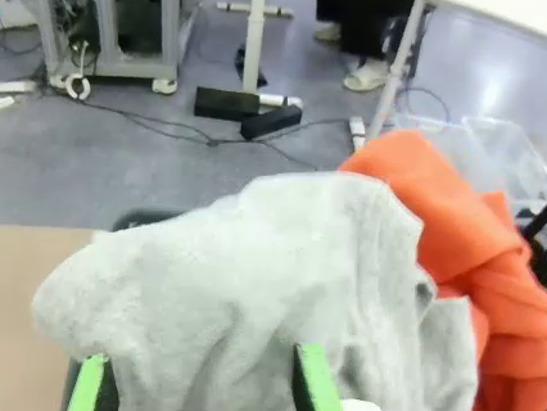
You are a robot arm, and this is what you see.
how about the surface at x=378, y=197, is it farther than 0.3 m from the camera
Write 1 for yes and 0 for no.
0
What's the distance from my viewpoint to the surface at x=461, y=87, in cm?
254.2 cm.
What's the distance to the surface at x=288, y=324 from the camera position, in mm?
Maybe 133 mm.
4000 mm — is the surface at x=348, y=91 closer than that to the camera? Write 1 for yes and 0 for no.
1
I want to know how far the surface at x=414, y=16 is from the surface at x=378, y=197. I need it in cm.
approx 140.4 cm
